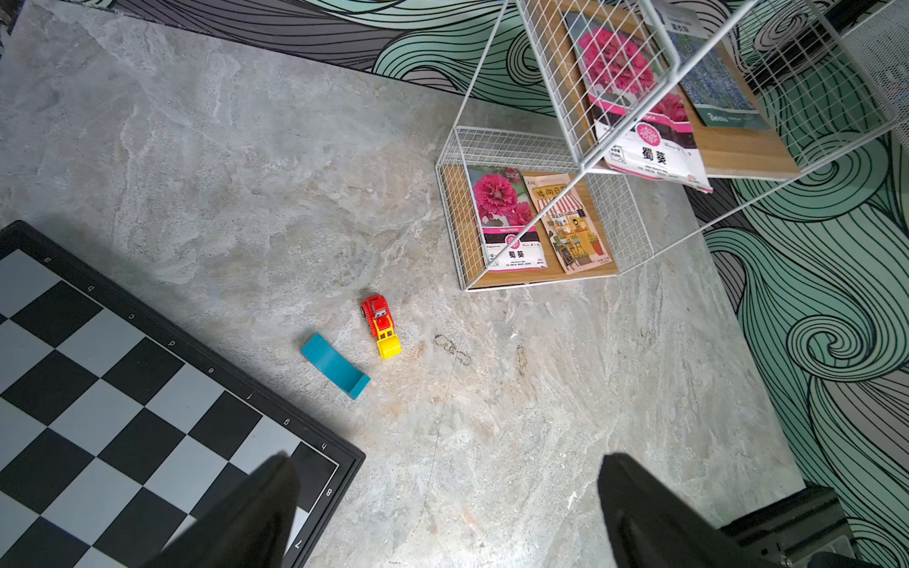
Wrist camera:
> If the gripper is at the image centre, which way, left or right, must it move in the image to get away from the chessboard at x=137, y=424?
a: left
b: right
b
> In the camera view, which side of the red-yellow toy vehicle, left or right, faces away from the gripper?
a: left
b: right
a
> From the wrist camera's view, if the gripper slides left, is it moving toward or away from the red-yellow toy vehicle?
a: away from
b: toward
b
